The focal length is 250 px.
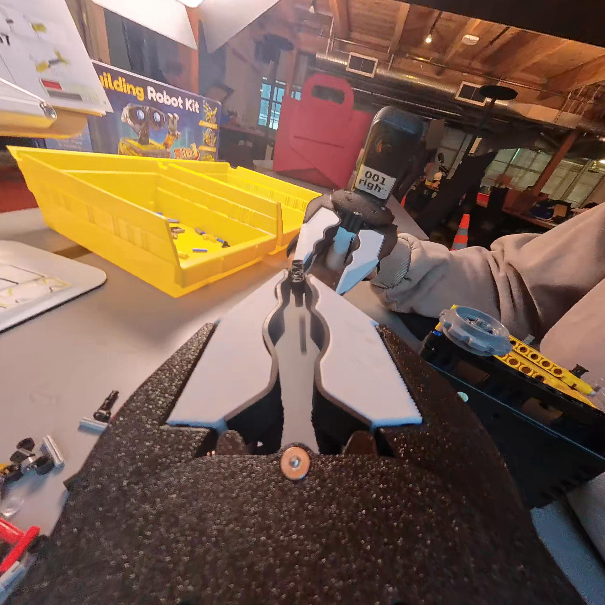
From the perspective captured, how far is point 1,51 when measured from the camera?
0.207 m

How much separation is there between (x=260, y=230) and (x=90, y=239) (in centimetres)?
23.7

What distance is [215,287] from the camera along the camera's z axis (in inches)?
13.92

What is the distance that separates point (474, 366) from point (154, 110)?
64.7 cm

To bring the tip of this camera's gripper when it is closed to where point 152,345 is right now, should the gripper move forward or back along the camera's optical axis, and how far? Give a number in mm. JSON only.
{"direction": "forward", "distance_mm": 93}

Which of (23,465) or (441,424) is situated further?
(23,465)

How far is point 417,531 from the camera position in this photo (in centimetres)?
4.3

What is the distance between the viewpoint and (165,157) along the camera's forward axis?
0.535m

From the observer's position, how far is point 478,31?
4074 millimetres

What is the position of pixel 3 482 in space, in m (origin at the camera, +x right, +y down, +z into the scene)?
(-0.165, 0.100, 0.140)

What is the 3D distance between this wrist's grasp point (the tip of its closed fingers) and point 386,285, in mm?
239

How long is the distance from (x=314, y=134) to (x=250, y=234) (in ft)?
2.264

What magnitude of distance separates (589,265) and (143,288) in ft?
1.675

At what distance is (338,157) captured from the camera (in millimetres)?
938

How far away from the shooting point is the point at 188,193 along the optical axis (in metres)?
0.480

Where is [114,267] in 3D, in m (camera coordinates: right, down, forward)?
(-0.250, -0.047, 0.338)

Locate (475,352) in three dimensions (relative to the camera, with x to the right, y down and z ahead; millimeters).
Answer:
(99, 29, 145)

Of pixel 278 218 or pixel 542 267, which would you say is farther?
pixel 278 218

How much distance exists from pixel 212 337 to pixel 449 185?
1514 millimetres

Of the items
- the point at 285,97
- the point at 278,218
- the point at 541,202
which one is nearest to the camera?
the point at 278,218

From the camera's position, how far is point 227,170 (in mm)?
661

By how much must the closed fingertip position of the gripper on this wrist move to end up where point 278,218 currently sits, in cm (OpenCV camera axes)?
(-4.0, -12.7, 27.2)

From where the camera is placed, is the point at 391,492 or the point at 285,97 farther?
the point at 285,97

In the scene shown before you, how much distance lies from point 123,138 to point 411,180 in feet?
8.798

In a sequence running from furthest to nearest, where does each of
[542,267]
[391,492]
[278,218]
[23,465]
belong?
[278,218], [542,267], [23,465], [391,492]

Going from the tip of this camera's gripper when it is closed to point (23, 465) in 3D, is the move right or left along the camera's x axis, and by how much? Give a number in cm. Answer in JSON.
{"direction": "left", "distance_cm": 15.8}

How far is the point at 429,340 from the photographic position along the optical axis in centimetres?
17.0
